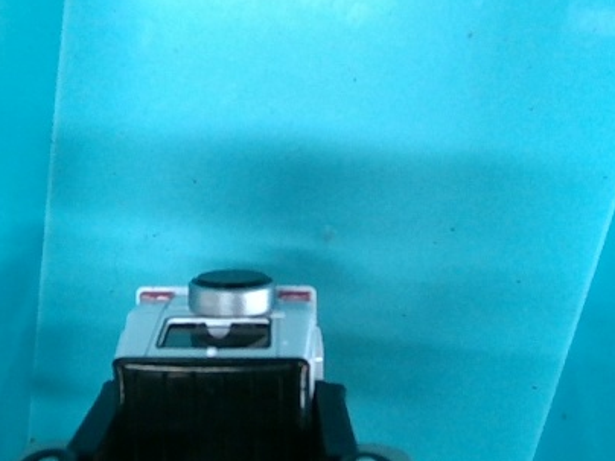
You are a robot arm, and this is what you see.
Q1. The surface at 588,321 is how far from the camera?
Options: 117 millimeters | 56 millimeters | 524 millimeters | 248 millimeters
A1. 248 millimeters

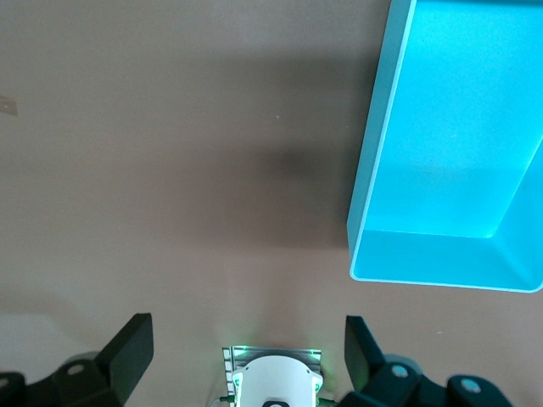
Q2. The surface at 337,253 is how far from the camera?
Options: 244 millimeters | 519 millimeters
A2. 519 millimeters

